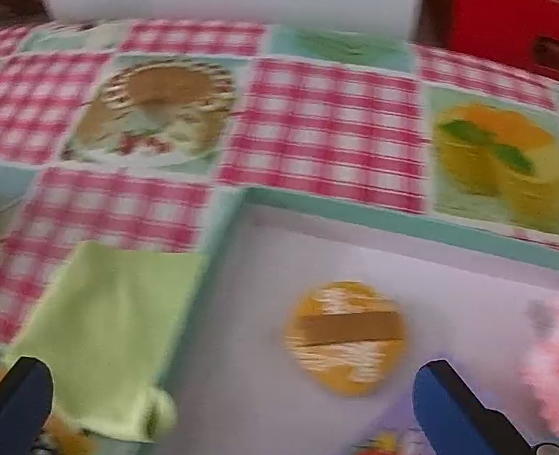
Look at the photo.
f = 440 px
From the camera's point of view, is the spot at (456, 112) more than 70 cm away? (Y/N)
Answer: N.
In this picture, how far from the camera is the spot at (473, 426)? Use centimeters. Round it.
Answer: The z-distance from the camera to the spot at (473, 426) is 8 cm.
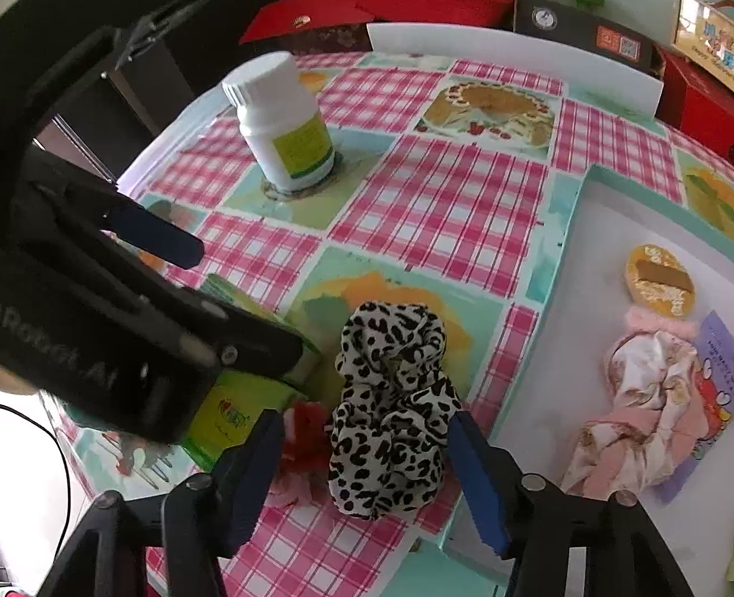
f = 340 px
From the camera's point of view, is the spot at (370, 561) more than 22 cm away? (Y/N)
Answer: N.
In this picture, how far from the camera is the spot at (295, 308)? Use centimeters. Round it.
Answer: The z-distance from the camera to the spot at (295, 308) is 20 cm.
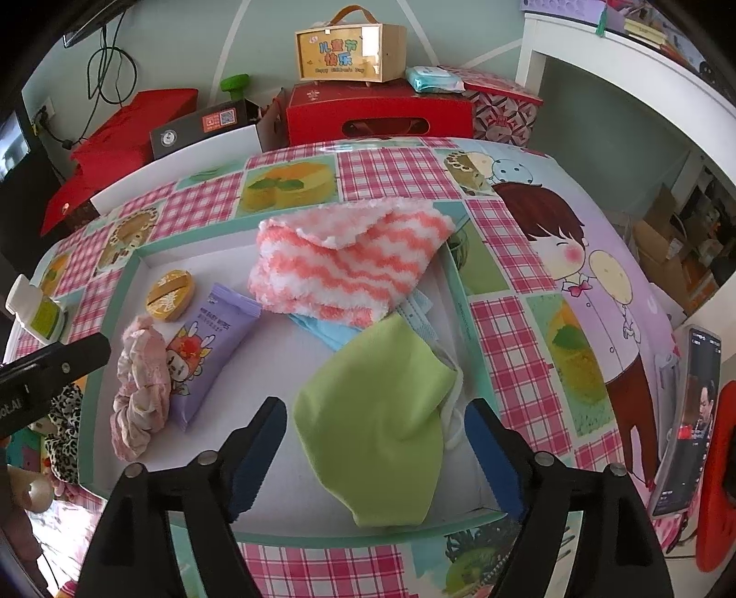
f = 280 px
From the camera's point of view, is the spot at (432, 463) more than 9 cm away? (Y/N)
Answer: Y.
In this picture, how far from the camera is the spot at (280, 212)? Use centimeters. Round it.
Answer: The z-distance from the camera to the spot at (280, 212) is 21 cm.
